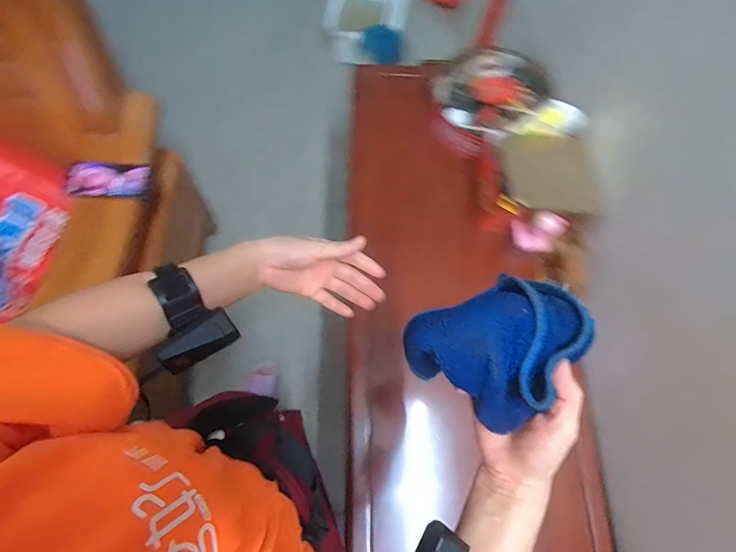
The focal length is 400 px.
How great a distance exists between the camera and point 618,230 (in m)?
0.699

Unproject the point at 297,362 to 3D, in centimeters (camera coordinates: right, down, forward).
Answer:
(-22.7, 27.8, 127.4)

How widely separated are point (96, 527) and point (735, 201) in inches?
29.20

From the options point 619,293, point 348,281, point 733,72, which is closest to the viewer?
point 348,281

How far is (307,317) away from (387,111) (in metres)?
0.684

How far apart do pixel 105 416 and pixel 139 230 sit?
30.00 inches

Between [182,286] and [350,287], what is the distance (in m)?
0.187

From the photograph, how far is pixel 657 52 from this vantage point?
0.689 meters

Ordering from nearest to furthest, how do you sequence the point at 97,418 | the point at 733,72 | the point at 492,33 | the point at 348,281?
the point at 97,418
the point at 348,281
the point at 733,72
the point at 492,33

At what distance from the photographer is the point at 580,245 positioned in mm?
764

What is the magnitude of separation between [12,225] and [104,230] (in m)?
0.193

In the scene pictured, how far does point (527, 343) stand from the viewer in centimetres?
27.9

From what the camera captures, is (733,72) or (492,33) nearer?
(733,72)

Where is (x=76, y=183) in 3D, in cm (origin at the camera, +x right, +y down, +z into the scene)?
(-59.5, -18.8, 80.8)

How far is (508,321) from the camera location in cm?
28.4

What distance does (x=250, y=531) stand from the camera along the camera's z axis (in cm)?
23.7

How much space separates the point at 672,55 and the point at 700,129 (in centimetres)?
15.8

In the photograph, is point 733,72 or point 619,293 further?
point 619,293

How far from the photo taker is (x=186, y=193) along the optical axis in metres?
1.068

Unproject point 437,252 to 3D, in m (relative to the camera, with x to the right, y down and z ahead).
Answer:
(0.163, -0.055, 0.929)

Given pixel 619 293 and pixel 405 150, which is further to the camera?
pixel 405 150

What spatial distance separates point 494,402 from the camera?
0.299 metres

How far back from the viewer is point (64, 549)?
0.518ft
